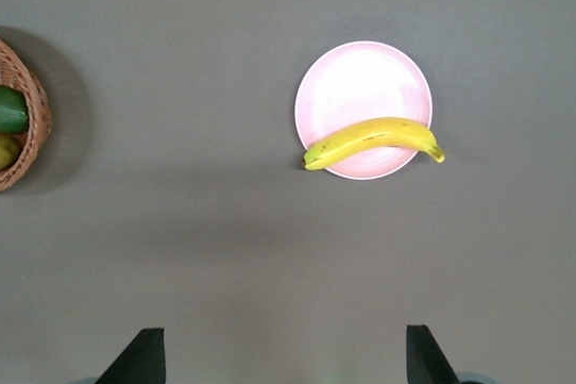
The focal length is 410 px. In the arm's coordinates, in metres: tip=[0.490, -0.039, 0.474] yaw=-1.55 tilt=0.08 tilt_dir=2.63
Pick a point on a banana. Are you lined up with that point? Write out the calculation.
Banana: at (389, 131)
Where the gripper would land: (314, 170)
Offset right in the image ≈ 0.105 m
Offset up in the image ≈ 0.054 m
Image right, in the arm's axes = (cos(yaw), sin(yaw)) = (cos(-1.55), sin(-1.55)) = (0.021, -1.000)
Image up, in the arm's axes = (-sin(yaw), cos(yaw)) = (1.000, 0.021)
Move = offset right * image right + offset up * image up = 0.105 * (0.021, -1.000) + 0.054 * (1.000, 0.021) = (0.056, -0.104) m
New position = tip + move = (0.490, -0.039) + (0.056, -0.104) = (0.546, -0.143) m
Length of the move = sqrt(0.056^2 + (-0.104)^2) = 0.118 m
Lined up (within 0.02 m)? 0.118 >= 0.02, so no
